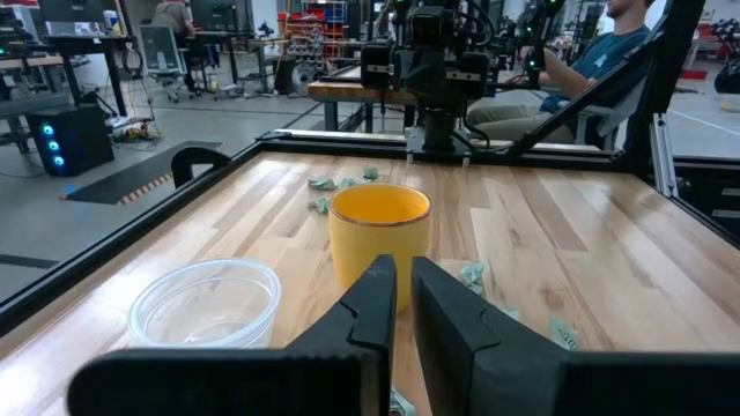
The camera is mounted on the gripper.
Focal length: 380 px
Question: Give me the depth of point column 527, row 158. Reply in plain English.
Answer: Looking through the camera, point column 527, row 158 is about 0.70 m away.

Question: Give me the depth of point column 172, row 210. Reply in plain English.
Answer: Looking through the camera, point column 172, row 210 is about 0.52 m away.

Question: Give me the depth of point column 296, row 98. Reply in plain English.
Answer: Looking through the camera, point column 296, row 98 is about 4.80 m away.

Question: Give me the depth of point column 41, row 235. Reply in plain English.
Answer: Looking through the camera, point column 41, row 235 is about 2.10 m away.

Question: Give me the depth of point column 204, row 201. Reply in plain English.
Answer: Looking through the camera, point column 204, row 201 is about 0.56 m away.

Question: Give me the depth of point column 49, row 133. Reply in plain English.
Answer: Looking through the camera, point column 49, row 133 is about 2.74 m away.

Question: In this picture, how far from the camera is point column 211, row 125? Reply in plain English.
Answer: Relative to the camera, point column 211, row 125 sits at a depth of 3.70 m.

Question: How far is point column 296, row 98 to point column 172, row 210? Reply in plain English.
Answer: Taking depth into account, point column 296, row 98 and point column 172, row 210 are 4.57 m apart.

